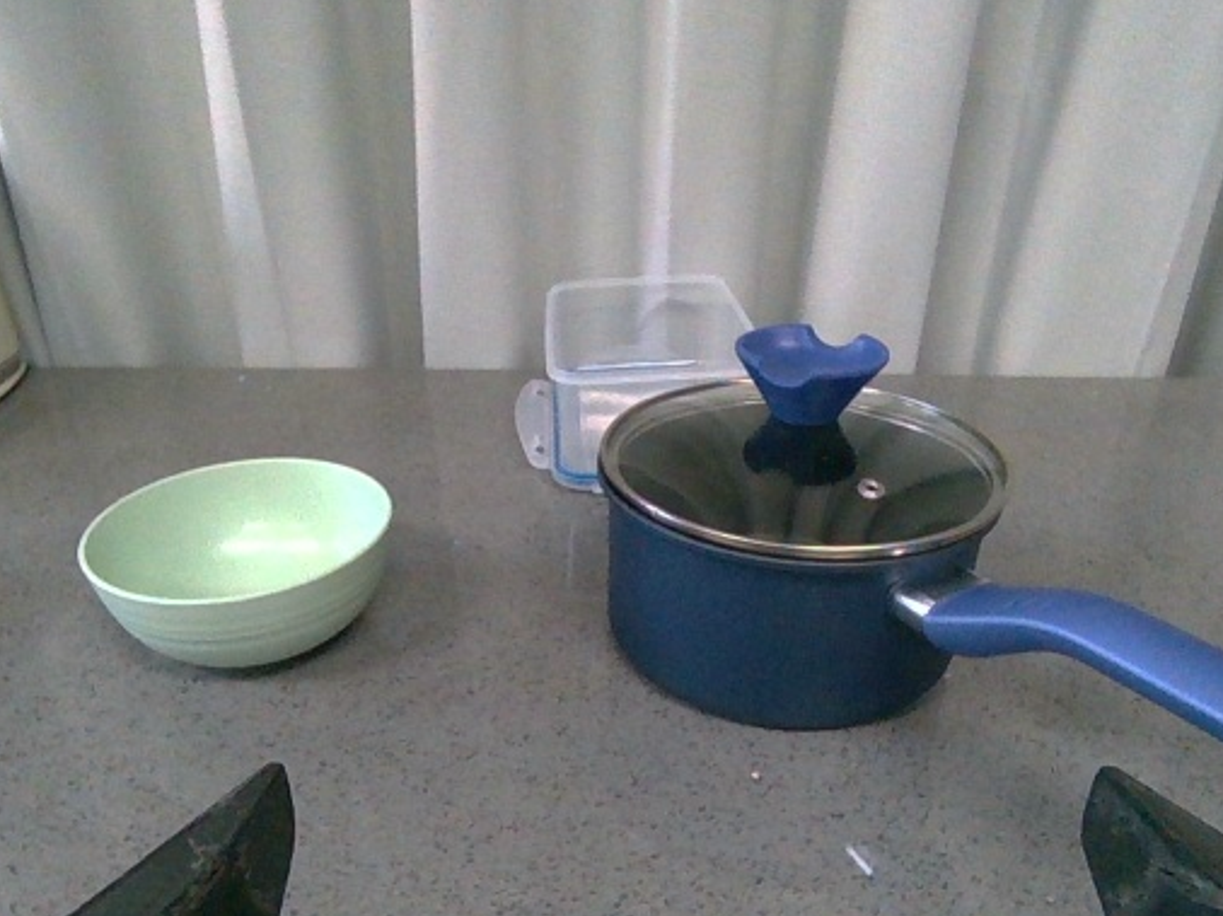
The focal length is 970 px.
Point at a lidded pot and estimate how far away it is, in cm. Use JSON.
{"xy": [796, 576], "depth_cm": 34.9}
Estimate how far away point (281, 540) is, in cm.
49.3
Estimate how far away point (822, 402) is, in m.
0.378
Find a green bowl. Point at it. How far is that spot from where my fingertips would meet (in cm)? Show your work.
Where the fingertips would meet: at (666, 791), depth ≈ 10.0 cm
Green bowl: at (240, 561), depth ≈ 48.7 cm
Forward = object depth − fingertip depth = 48.7 − 10.0 = 38.7 cm
Right of the fingertips ≈ -18.5 cm
Down from the fingertips ≈ -2.9 cm
Straight-line distance = √(forward² + right² + down²) = √(38.7² + (-18.5)² + (-2.9)²) = 43.0 cm
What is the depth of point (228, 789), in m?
0.366
